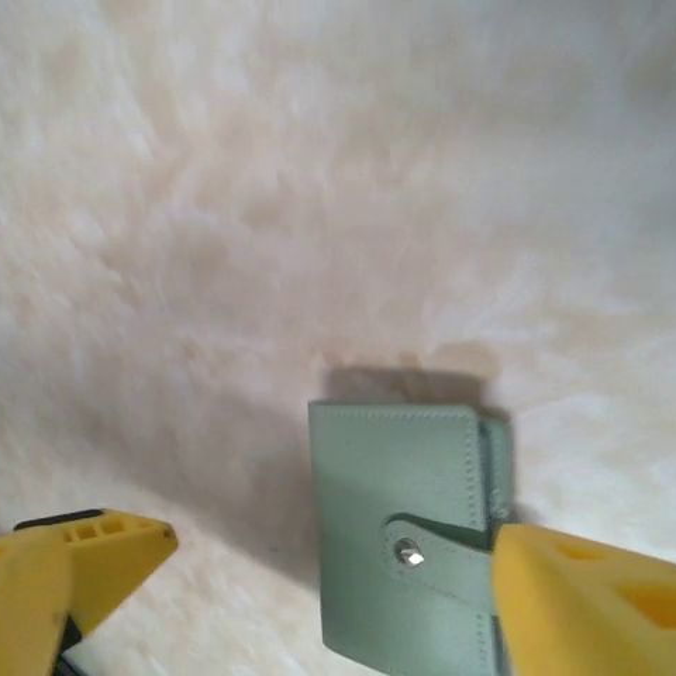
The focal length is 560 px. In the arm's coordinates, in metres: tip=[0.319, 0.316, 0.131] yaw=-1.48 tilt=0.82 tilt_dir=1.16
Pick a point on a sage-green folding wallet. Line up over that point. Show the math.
Sage-green folding wallet: at (413, 479)
Spot straight below the gripper: (534, 424)
Offset right in the image ~ -0.035 m
Offset up in the image ~ -0.023 m
Image right, in the arm's axes = (cos(yaw), sin(yaw)) = (cos(-1.48), sin(-1.48)) = (0.091, -0.996)
Image up, in the arm's axes = (-sin(yaw), cos(yaw)) = (0.996, 0.091)
Move = offset right * image right + offset up * image up = -0.035 * (0.091, -0.996) + (-0.023) * (0.996, 0.091) = (-0.026, 0.033) m
Goal = tip + move = (0.319, 0.316) + (-0.026, 0.033) = (0.293, 0.349) m
Distance to move = sqrt((-0.026)**2 + 0.033**2) = 0.042 m
Lined up before moving (within 0.02 m)? 0.042 >= 0.02, so no
